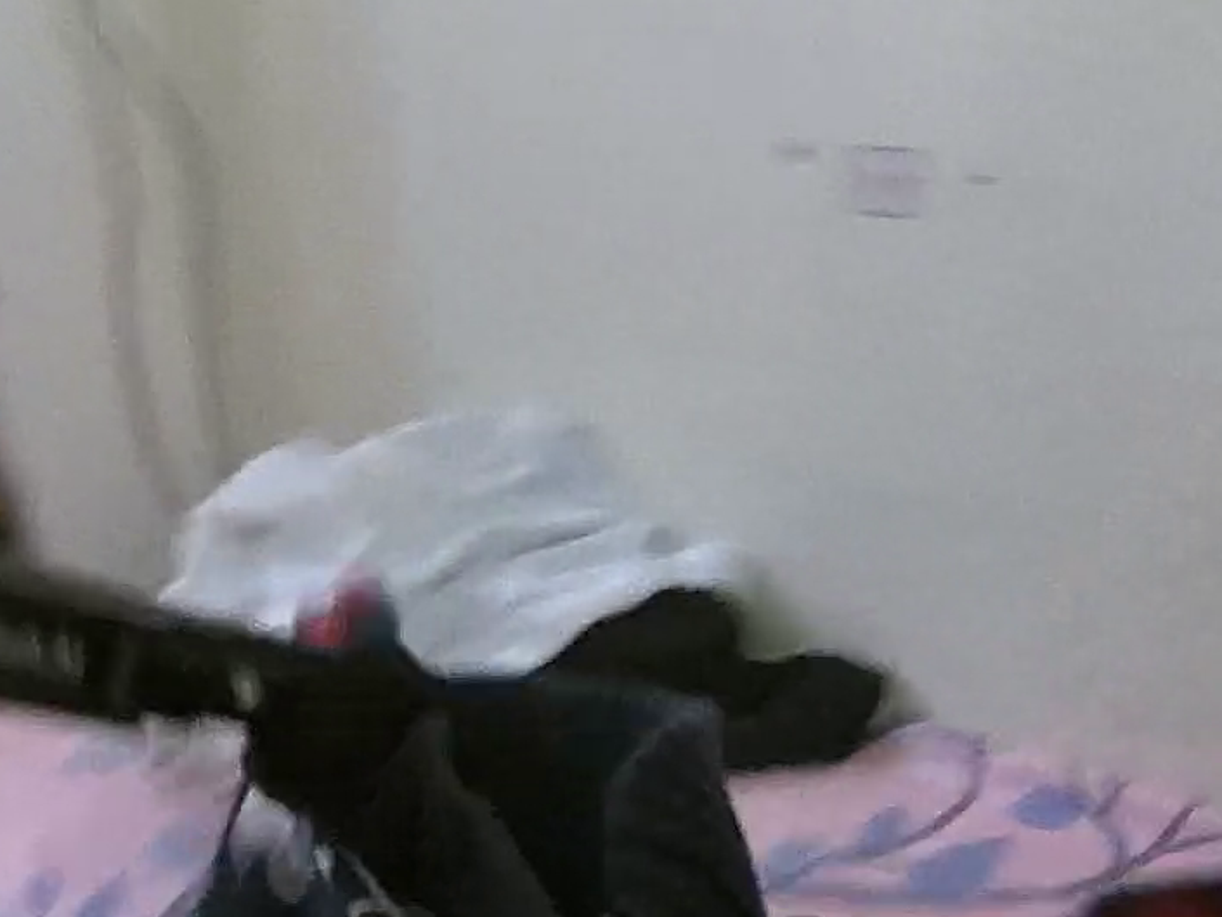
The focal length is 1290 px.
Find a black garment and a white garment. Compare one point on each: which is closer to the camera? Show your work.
Black garment: pixel (796, 711), depth: about 48.4 cm
White garment: pixel (498, 533), depth: about 54.6 cm
Compare the depths: 48.4 < 54.6
Answer: black garment
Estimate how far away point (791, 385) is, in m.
0.47
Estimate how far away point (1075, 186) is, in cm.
36.2
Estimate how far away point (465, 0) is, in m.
0.52
